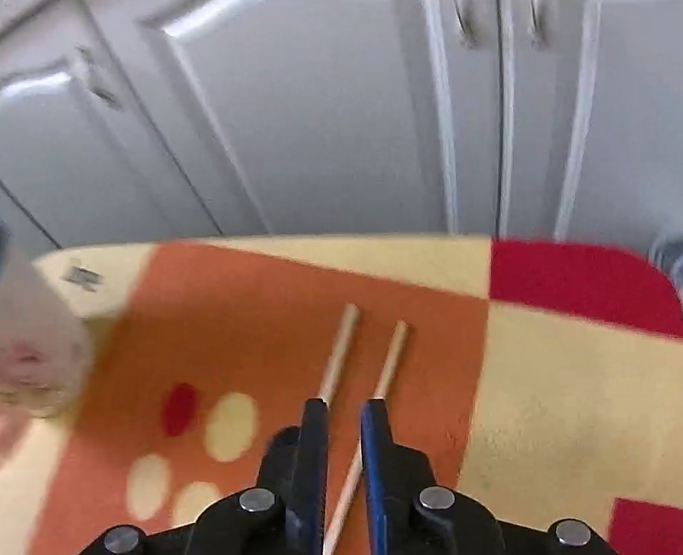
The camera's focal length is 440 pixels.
In camera coordinates, the spot at pixel (85, 255) has a depth of 37.3 centimetres.
From the viewpoint of this photo, the spot at pixel (107, 141) is 57.1 centimetres away.
The depth offset of the spot at pixel (84, 166) relative to the spot at pixel (74, 307) is 28.9 centimetres.
The 3D distance between the spot at pixel (60, 408) and the spot at pixel (107, 141) comes to 45.0 centimetres.
Of the spot at pixel (428, 230) and the spot at pixel (60, 408), the one with the larger depth is the spot at pixel (428, 230).
The distance from the camera to the spot at pixel (391, 473) comes out to 9.0 centimetres.
distance from the spot at pixel (74, 307) to the spot at pixel (84, 166) is roughly 40.7 centimetres
